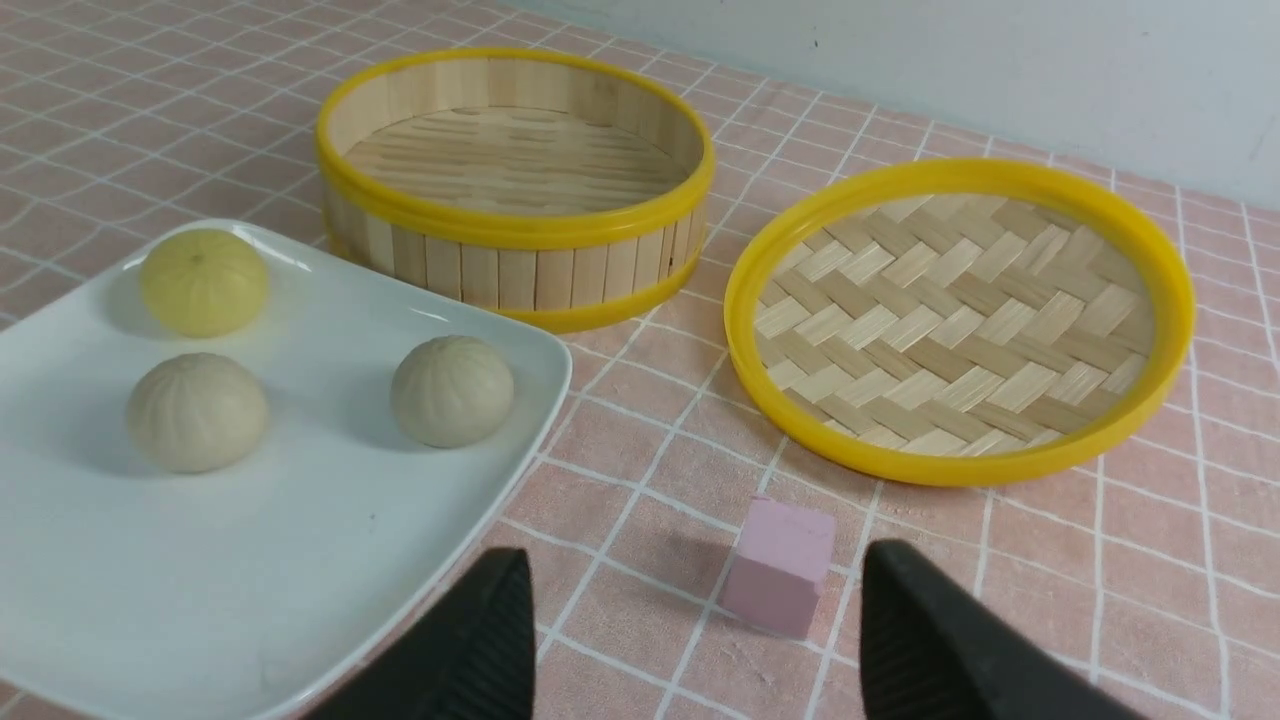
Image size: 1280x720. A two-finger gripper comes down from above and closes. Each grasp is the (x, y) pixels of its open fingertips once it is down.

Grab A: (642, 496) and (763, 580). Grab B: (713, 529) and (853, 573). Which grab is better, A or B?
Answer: B

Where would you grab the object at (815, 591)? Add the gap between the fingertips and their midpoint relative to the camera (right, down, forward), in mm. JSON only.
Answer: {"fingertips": [[707, 556], [845, 601]], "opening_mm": 55, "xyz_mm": [45, 79, 355]}

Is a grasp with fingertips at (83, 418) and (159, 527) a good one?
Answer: No

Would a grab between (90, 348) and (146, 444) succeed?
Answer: No

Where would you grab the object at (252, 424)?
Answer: [[88, 469], [308, 401]]

